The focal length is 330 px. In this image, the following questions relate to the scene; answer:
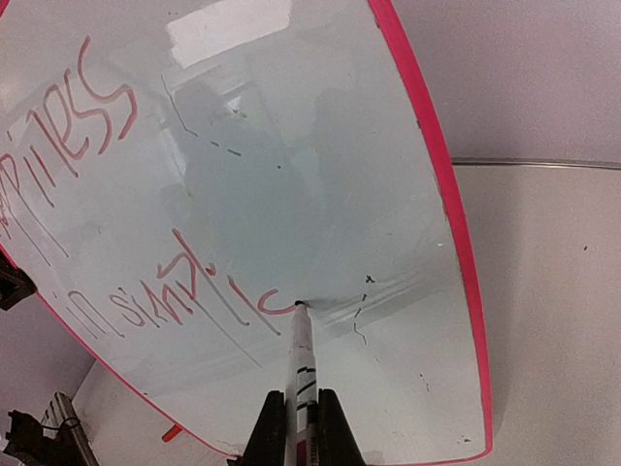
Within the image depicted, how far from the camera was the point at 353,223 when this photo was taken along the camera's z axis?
116 mm

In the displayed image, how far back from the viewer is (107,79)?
3.98 inches

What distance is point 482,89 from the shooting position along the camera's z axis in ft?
1.27

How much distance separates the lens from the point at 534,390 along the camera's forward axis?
0.24m

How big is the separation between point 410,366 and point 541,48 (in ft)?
1.33

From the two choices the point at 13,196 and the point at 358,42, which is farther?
the point at 13,196

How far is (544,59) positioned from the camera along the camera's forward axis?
0.993 feet

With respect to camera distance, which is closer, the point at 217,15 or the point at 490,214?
the point at 217,15

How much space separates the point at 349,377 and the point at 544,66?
42.6 centimetres

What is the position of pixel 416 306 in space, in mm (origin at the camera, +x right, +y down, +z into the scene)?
(48, 30, 132)

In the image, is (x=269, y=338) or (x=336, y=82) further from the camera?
(x=269, y=338)

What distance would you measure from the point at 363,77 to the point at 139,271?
0.462ft

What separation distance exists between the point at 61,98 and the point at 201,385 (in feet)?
0.68

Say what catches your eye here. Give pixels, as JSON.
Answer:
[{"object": "marker", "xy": [302, 360]}]

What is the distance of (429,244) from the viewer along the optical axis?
11.4cm

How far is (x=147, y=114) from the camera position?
0.11 meters

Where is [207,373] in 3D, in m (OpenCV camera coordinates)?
(-0.064, 0.094, 0.206)

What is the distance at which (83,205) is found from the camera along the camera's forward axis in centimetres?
14.1
